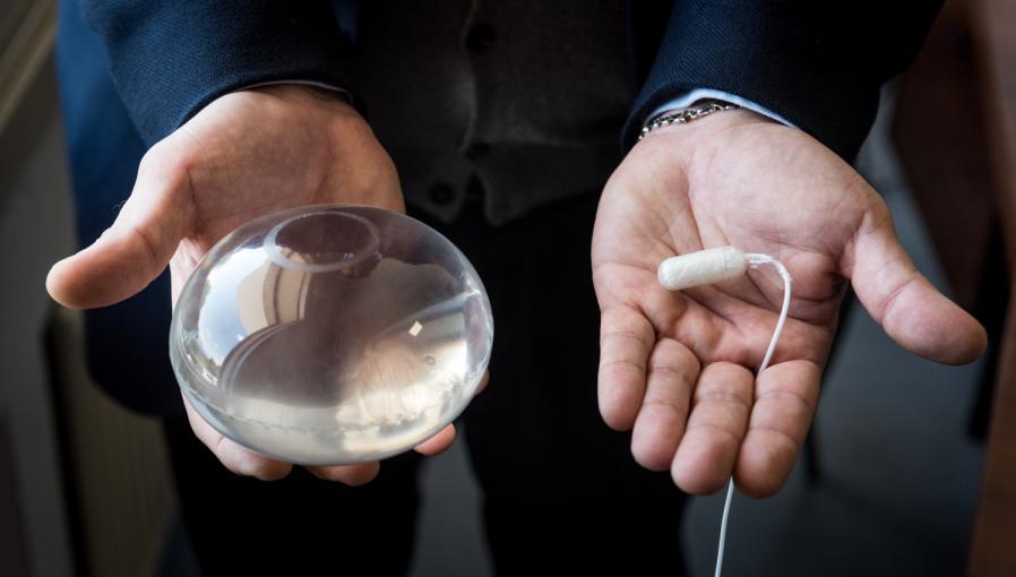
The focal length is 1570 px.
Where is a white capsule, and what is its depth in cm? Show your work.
Location: (702, 268)
Edges: (656, 276), (747, 259)
Size in the image = sqrt((747 - 656)^2 + (276 - 259)^2) = 93 px
Actual size: about 3.3 cm
Distance from the camera = focal length * actual size / size in the image = 1570 * 3.3 / 93 = 55.7 cm
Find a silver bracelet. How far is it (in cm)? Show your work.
Location: (687, 114)
Edges: (638, 135), (740, 106)
Size in the image = sqrt((740 - 638)^2 + (135 - 106)^2) = 106 px
Actual size: about 4.1 cm
Distance from the camera = focal length * actual size / size in the image = 1570 * 4.1 / 106 = 60.7 cm
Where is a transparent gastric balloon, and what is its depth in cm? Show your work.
Location: (330, 334)
Edges: (170, 345), (491, 323)
Size in the image = sqrt((491 - 170)^2 + (345 - 323)^2) = 322 px
Actual size: about 10.7 cm
Distance from the camera = focal length * actual size / size in the image = 1570 * 10.7 / 322 = 52.2 cm
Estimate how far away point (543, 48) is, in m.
0.62
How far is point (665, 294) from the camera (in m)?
0.56
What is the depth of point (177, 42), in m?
0.57
